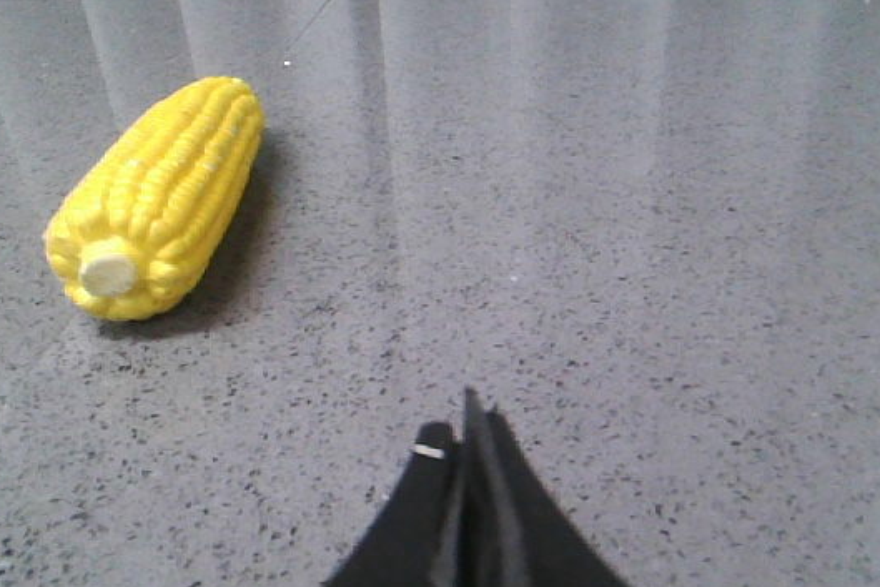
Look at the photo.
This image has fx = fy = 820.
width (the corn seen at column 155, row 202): 52 millimeters
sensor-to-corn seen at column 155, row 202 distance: 257 millimeters
